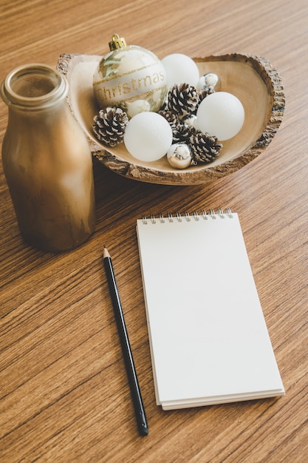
1. Tell me the distance between the spiral notepad near (203, 311) and the pine cone near (110, 126). In cm, please.
20.9 cm
2. Give the depth of the spiral notepad relative to the camera. In cm, please.
65.4 cm
3. Camera distance of the black pencil, in cm?
63.3 cm
4. What distance separates the wooden bowl from the camera, in cm?
71.6 cm
5. What's the range from the camera to the pine cone near (110, 126), in cm?
71.6 cm
6. Depth to the spot at (135, 40), please. In cm, please.
89.3 cm
7. The spot at (148, 353) — depth, in cm?
63.5 cm
8. Estimate depth: the white ornament ball near (148, 136). In cm, please.
70.0 cm
